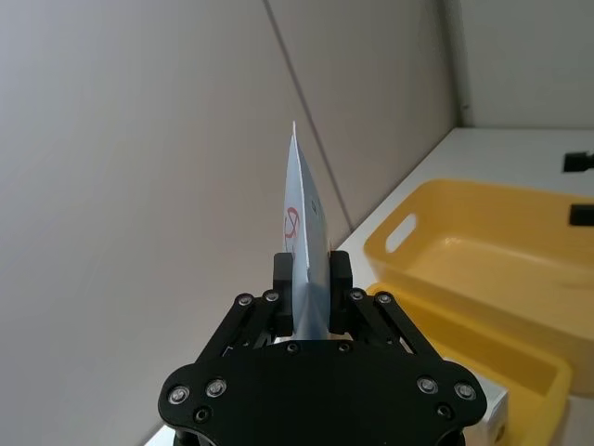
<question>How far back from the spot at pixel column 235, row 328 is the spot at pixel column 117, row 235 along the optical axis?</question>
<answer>Around 28.5 cm</answer>
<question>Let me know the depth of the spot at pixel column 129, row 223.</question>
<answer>Around 43.4 cm</answer>
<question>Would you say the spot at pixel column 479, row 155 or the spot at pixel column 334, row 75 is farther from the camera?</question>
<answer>The spot at pixel column 479, row 155</answer>
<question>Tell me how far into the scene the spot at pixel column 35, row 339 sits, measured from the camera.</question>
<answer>Around 39.3 cm</answer>
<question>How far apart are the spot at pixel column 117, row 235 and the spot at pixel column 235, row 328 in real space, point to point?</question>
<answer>Around 34.2 cm</answer>
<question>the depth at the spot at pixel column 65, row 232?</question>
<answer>Around 38.9 cm</answer>
